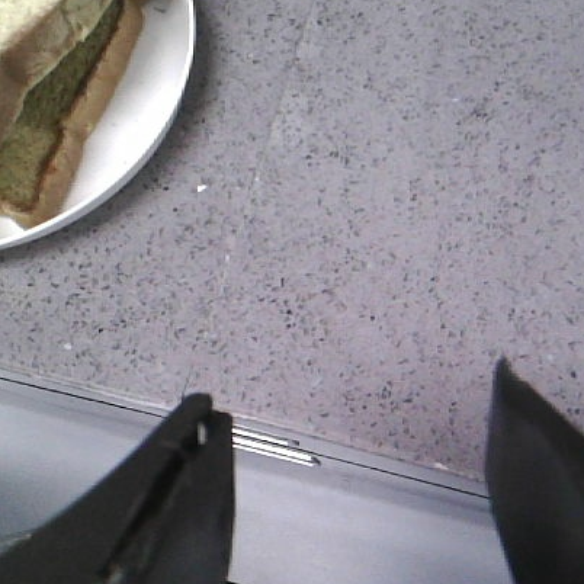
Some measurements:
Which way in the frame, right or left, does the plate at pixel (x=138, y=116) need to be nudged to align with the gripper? right
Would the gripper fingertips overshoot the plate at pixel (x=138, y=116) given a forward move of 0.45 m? yes
